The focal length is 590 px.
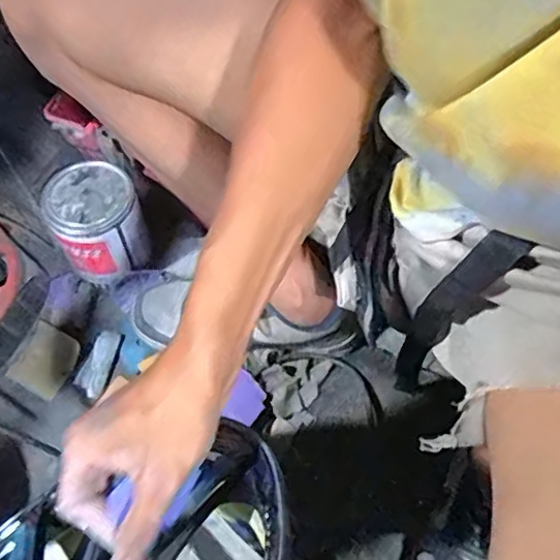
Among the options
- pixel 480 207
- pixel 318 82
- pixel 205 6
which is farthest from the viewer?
pixel 205 6

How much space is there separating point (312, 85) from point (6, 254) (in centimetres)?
48.6

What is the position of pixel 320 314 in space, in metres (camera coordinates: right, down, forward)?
(0.044, 0.038, 0.640)

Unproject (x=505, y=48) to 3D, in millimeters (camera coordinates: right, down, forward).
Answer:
(90, -93, 236)

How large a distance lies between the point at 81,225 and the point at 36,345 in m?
0.17

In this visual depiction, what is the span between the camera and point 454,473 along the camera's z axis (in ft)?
1.85

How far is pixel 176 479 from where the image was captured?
1.057 ft

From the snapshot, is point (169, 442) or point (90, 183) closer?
point (169, 442)

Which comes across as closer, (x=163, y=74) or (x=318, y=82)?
(x=318, y=82)

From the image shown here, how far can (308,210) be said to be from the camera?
365 millimetres

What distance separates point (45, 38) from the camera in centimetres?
45.2

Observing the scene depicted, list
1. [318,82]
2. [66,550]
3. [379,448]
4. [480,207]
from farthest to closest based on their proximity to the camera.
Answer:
[379,448] > [66,550] > [318,82] > [480,207]

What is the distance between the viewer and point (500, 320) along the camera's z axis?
0.42m

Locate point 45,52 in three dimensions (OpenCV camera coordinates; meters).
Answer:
(-0.189, -0.184, 0.477)

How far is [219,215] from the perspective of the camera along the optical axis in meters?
0.35

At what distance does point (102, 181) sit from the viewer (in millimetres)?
672

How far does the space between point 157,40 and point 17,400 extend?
450mm

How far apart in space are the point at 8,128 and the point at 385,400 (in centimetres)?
53.5

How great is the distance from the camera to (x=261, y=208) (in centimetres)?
34.7

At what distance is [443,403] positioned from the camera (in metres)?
0.67

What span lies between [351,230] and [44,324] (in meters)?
0.42

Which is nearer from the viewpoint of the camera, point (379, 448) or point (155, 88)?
point (155, 88)
